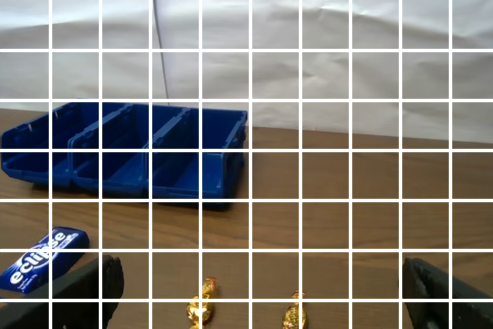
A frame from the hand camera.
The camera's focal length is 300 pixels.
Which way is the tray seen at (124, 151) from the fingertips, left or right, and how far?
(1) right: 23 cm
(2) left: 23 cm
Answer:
2
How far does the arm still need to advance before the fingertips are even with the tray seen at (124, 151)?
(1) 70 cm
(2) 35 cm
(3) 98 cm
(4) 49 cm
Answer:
2
